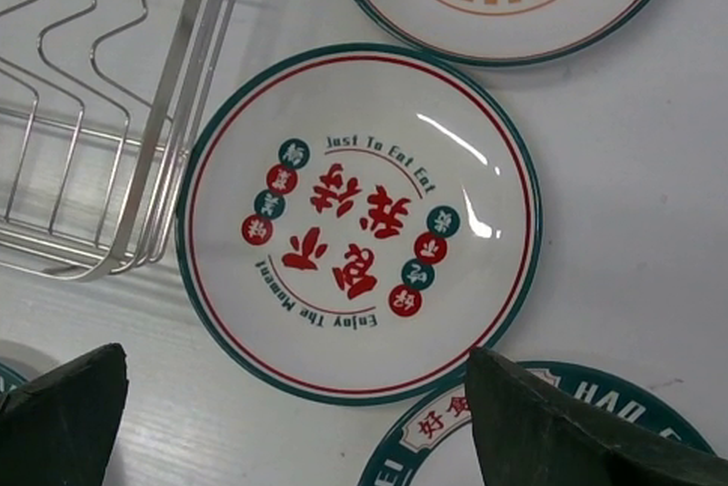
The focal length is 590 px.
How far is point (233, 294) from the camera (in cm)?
34.2
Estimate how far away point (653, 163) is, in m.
0.327
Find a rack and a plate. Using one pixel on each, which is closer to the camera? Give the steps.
Rack: at (12, 78), depth ~ 37.9 cm
Plate: at (357, 220), depth ~ 34.2 cm
Comparison: 34.2 < 37.9
Closer: plate
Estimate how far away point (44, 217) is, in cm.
37.0
